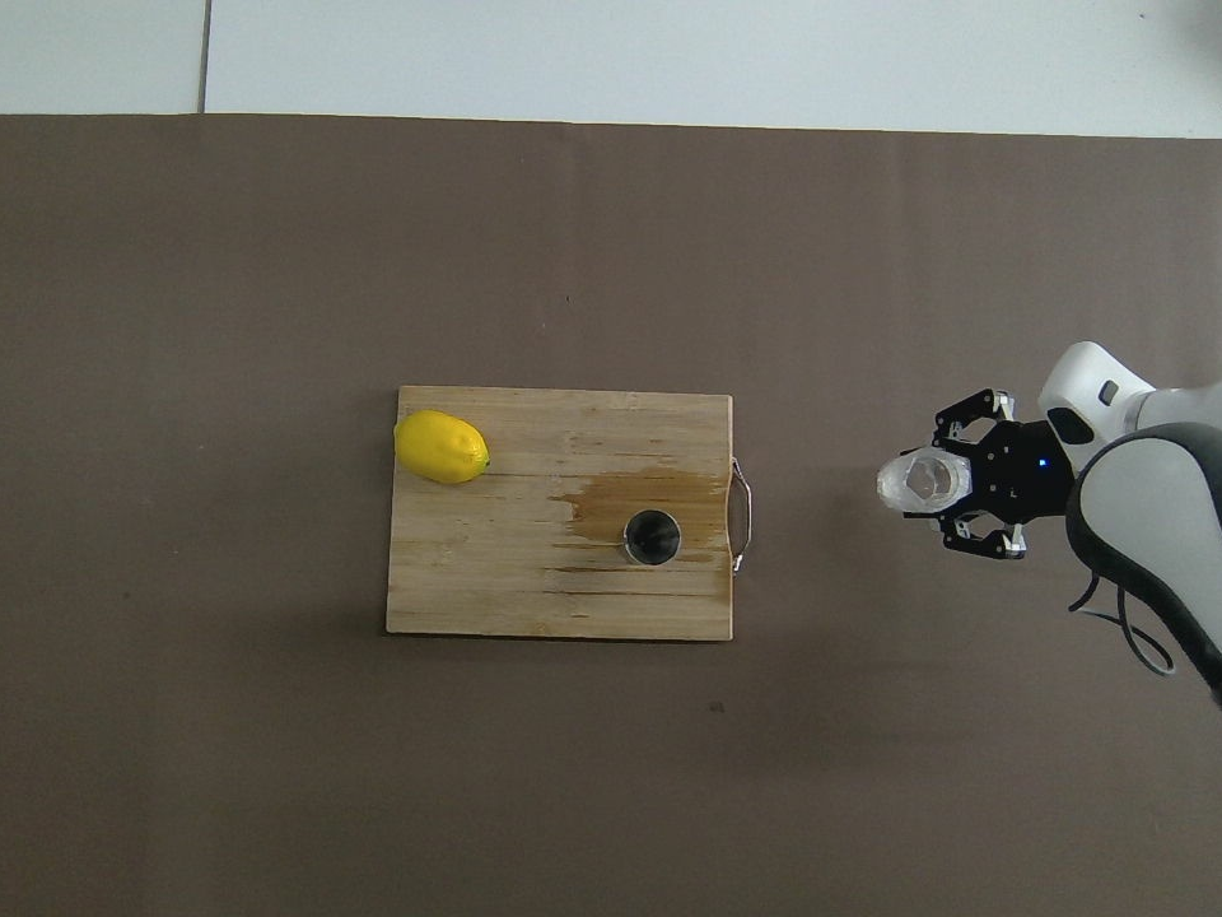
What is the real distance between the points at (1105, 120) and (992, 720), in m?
0.65
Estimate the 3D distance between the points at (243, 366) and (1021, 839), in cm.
89.2
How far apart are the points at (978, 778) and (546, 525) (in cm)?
48.4
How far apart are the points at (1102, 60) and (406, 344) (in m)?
0.82
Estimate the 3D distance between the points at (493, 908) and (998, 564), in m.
0.59
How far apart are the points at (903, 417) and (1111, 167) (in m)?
0.36
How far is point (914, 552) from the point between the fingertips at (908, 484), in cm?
10.6
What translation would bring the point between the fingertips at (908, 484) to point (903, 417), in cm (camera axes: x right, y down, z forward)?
2.9, -6.6, 8.8
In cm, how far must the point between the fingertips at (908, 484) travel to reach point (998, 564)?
15.2
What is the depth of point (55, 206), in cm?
91.9
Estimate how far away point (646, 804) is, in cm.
83.3
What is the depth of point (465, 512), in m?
0.85
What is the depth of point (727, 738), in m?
0.85
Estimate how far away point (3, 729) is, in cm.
82.5
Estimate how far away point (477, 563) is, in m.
0.85
